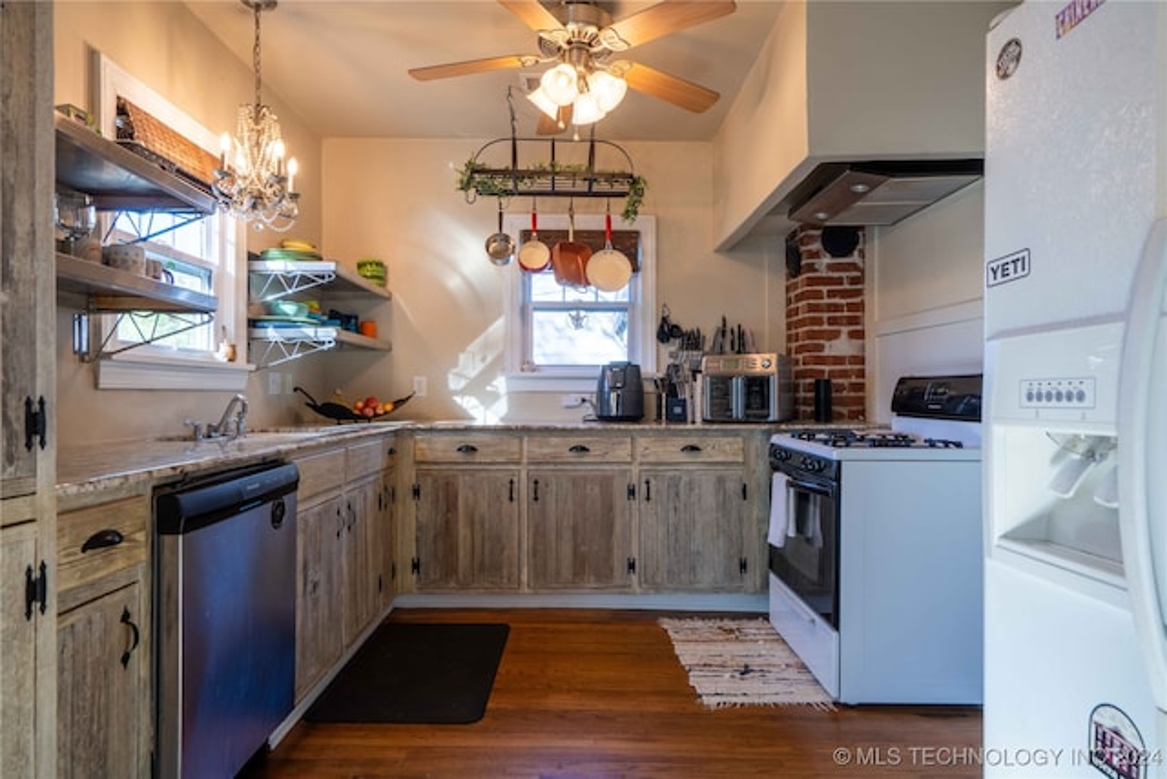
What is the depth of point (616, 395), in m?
3.22
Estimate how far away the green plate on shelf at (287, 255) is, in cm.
266.8
